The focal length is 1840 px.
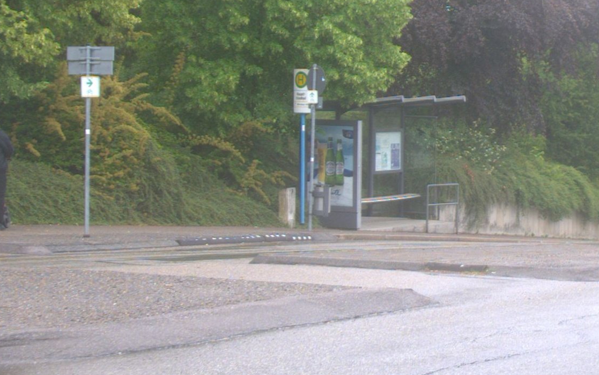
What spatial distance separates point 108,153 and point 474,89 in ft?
50.0

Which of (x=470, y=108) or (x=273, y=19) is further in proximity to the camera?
(x=470, y=108)

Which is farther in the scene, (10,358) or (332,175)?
(332,175)

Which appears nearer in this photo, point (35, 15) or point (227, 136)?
point (35, 15)

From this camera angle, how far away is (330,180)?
39.9m

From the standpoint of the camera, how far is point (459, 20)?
1730 inches

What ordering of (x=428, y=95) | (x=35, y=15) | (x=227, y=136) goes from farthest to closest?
(x=428, y=95) > (x=227, y=136) > (x=35, y=15)

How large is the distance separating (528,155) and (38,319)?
36.4m

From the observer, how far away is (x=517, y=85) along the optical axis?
4777cm

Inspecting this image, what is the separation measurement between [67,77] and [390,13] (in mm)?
7702

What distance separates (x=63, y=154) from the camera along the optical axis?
33.2 m

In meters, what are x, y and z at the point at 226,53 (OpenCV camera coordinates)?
(-1.53, -2.77, 38.41)

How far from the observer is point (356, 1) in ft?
124

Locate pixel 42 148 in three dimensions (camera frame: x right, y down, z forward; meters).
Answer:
(-4.60, -0.70, 32.97)

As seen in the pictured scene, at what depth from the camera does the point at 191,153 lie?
121ft

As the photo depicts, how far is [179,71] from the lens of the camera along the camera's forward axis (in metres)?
38.5

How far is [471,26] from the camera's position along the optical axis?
46885 millimetres

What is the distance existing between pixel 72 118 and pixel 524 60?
17.9 metres

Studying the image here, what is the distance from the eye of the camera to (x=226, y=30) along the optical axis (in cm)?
3751

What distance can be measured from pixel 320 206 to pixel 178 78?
4.09 m

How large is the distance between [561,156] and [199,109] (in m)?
20.4

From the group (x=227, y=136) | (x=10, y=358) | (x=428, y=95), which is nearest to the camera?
(x=10, y=358)

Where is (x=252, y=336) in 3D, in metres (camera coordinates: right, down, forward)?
(-0.33, 1.03, 12.92)
